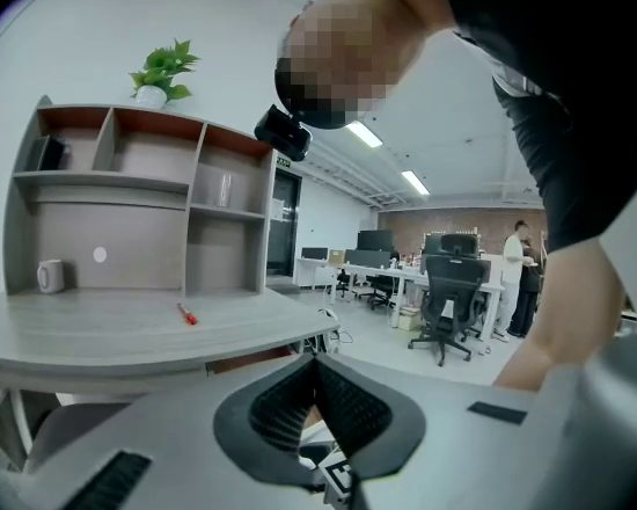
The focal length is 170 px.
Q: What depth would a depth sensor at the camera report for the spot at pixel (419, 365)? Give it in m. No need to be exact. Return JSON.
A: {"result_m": 1.3}
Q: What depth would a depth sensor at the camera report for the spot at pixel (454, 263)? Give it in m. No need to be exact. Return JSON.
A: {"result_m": 1.2}
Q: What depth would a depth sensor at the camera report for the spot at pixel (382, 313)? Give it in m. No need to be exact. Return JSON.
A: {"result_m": 2.9}
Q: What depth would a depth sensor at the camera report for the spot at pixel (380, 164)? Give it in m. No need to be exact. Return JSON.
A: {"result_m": 3.4}
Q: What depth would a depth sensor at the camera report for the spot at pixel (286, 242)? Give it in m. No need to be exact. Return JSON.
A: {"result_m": 4.1}
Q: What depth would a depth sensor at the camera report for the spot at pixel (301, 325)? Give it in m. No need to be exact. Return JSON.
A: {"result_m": 0.4}
